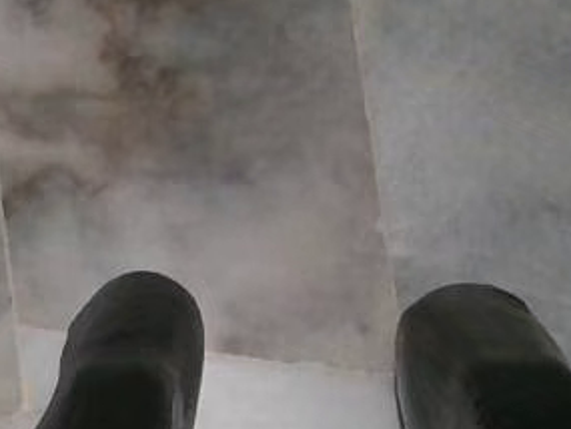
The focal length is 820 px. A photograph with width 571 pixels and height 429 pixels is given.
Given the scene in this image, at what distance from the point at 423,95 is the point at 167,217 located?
222mm

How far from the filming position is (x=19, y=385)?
0.656 meters

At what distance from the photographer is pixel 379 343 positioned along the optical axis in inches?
24.99

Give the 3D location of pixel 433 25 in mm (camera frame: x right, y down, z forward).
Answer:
(113, -144, 649)

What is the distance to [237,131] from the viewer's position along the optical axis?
65.5cm

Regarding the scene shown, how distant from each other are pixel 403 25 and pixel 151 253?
267 mm

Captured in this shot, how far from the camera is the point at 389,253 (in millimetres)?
639

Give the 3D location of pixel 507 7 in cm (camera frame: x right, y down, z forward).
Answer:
(16.8, -15.7, 64.6)

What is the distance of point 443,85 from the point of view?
0.645 m

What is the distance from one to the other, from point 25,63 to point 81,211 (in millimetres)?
132

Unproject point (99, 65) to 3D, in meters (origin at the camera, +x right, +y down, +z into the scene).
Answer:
(-0.153, -0.120, 0.669)

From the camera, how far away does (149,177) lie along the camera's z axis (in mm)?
659

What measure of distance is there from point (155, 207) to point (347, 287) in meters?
0.167

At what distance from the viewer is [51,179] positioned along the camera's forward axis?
667 millimetres

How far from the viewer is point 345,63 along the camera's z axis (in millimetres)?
652

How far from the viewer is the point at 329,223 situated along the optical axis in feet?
2.116

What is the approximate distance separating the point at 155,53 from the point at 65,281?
199mm

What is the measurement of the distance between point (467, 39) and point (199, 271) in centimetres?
27.5
